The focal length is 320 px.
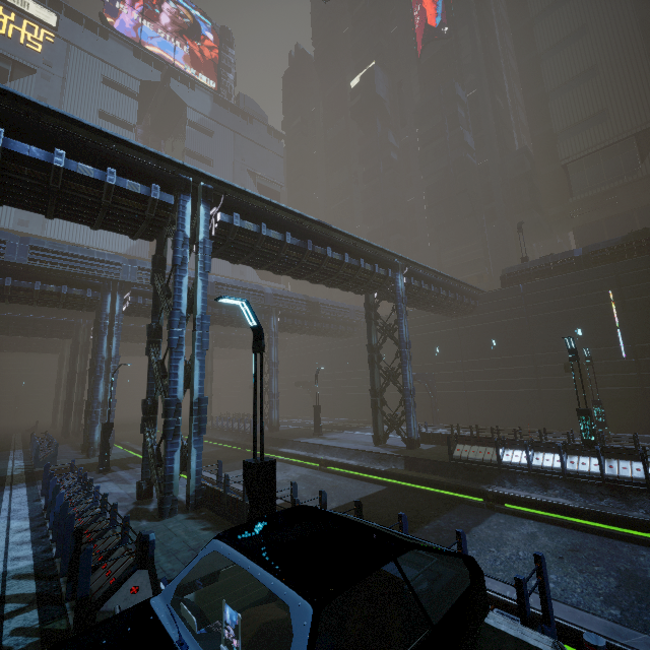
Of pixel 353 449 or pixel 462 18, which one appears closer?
pixel 353 449

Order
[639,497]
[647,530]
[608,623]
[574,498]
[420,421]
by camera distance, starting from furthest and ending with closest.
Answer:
[420,421], [574,498], [639,497], [647,530], [608,623]

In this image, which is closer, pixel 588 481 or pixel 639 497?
pixel 639 497

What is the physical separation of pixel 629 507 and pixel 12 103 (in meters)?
23.0

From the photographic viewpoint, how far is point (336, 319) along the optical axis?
38.4m

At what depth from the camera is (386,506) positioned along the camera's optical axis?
13.6 metres

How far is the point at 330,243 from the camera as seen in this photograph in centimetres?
1736

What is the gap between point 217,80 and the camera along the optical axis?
6350cm

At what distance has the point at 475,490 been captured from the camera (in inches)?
520

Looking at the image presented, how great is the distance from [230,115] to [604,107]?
59817 millimetres

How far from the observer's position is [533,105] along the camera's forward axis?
149 feet

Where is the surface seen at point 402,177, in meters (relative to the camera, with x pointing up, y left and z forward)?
(25.78, -13.55, 56.69)

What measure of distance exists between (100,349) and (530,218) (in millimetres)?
51408

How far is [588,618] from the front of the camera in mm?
5770

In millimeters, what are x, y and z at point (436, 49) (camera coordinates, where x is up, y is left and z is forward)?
(46638, -18810, 54969)

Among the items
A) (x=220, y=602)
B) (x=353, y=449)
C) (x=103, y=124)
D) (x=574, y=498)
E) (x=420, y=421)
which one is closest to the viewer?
(x=220, y=602)

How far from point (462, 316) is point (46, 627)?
32067mm

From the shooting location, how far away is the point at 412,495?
583 inches

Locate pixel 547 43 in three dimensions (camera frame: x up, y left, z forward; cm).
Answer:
(3661, -2896, 4222)

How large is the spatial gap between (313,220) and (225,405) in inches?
2242

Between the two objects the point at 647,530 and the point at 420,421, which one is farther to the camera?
the point at 420,421

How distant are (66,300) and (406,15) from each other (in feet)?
248

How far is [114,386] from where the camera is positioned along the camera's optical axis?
73.7 feet
